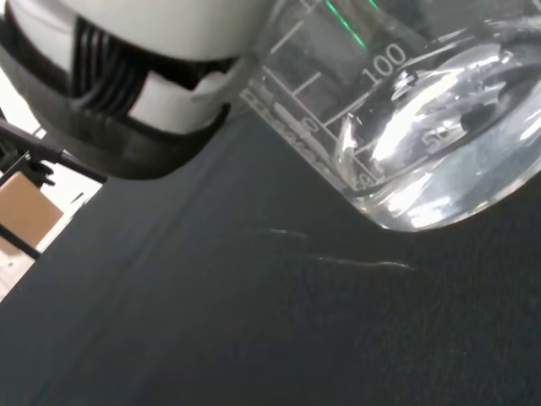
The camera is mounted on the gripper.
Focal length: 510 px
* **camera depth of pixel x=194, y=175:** 49.5 cm
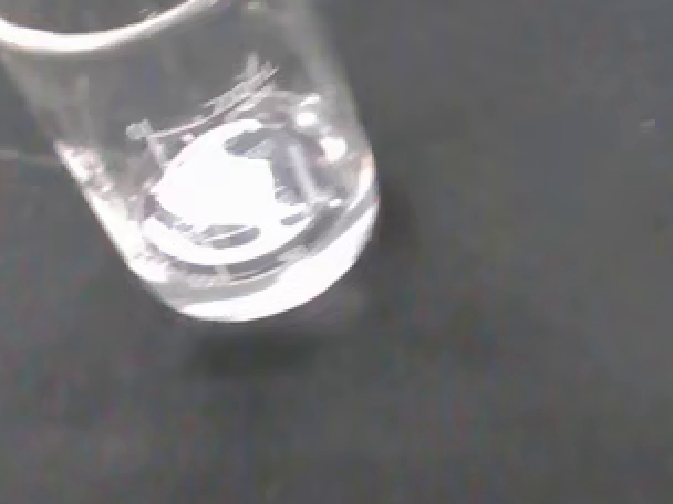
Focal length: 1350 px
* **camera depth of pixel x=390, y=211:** 32.9 cm
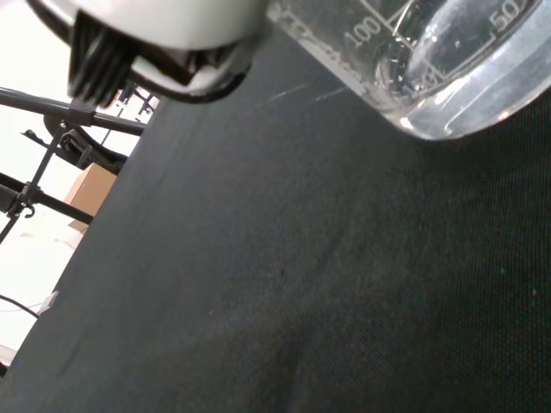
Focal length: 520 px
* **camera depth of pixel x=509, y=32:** 10.8 cm
